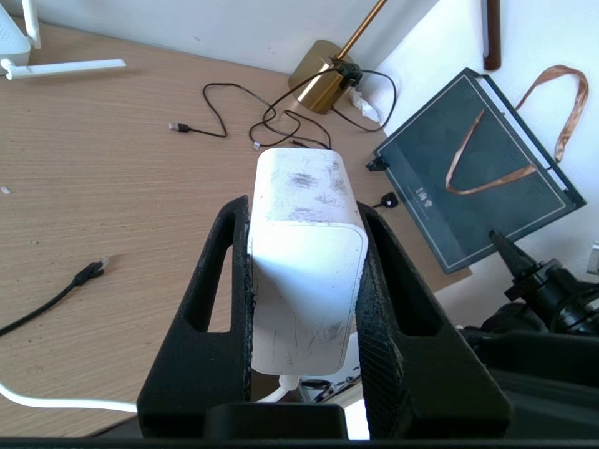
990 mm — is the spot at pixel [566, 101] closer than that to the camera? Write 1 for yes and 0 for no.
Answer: 1
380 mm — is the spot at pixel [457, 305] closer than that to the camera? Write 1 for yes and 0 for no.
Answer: 0
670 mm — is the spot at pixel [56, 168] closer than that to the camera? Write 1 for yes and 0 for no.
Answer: 1
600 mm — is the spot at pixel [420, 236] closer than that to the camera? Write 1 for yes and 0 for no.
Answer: 0
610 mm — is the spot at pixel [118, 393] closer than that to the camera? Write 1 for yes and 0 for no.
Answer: 1
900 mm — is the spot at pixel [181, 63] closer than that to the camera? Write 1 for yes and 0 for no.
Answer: 1
